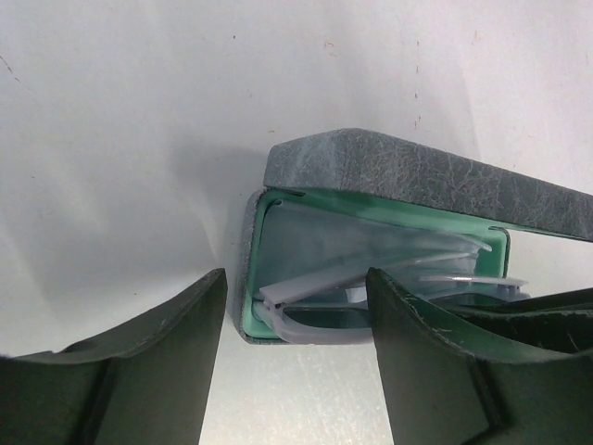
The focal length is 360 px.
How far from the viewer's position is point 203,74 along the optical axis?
15.5 centimetres

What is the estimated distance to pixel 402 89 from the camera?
0.652ft

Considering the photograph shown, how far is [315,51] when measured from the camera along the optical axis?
176 millimetres

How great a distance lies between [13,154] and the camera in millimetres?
129

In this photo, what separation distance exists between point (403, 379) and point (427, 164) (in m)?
0.062

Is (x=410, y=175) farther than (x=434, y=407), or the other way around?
(x=410, y=175)

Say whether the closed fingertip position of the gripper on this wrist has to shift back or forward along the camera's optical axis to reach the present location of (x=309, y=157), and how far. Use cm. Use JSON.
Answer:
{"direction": "back", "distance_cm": 3.6}

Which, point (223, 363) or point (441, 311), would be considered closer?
point (441, 311)

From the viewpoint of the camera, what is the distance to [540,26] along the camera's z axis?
0.802 feet

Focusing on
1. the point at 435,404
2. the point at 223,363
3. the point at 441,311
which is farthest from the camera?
the point at 223,363

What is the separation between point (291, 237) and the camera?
0.173 meters

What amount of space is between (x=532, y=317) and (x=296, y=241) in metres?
0.100

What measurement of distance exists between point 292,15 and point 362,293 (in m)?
0.139

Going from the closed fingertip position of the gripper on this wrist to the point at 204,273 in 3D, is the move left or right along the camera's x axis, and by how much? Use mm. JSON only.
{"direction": "left", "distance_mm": 40}

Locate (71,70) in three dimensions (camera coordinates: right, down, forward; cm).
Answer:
(-8.6, -5.8, 13.5)

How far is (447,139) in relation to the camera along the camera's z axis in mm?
213

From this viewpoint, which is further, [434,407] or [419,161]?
[419,161]

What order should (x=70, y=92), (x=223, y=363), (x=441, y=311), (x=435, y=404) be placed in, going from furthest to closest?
(x=223, y=363), (x=70, y=92), (x=441, y=311), (x=435, y=404)

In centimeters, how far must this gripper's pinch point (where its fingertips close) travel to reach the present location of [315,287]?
1.9

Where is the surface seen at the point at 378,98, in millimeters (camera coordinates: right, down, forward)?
(42, -68, 193)

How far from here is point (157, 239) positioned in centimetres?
15.0

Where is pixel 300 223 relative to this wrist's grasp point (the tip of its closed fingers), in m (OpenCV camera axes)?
(0.002, -0.018, 0.025)

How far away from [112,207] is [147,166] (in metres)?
0.021

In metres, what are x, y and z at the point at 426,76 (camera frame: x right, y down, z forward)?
(0.073, -0.085, 0.205)

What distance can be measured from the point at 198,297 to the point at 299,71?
0.119 metres

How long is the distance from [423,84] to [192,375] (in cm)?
18.9

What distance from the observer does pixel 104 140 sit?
141 mm
